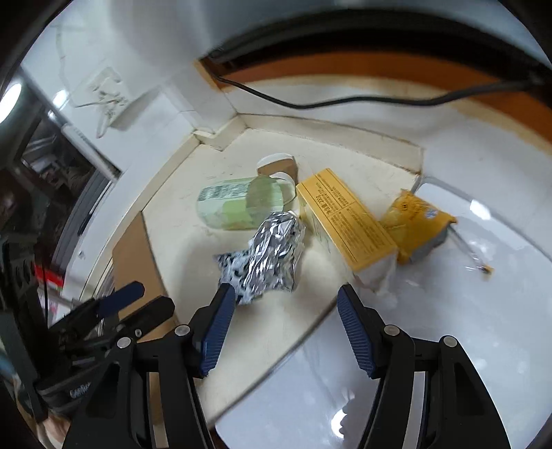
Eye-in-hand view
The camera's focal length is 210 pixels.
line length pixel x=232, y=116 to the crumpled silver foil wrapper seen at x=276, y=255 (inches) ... 16
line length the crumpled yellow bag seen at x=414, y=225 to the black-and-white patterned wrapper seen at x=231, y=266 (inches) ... 7
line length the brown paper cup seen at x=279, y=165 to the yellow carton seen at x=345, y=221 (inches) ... 6
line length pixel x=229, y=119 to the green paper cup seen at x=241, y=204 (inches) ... 14
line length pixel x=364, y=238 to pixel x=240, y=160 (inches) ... 12
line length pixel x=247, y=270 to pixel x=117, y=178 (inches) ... 22
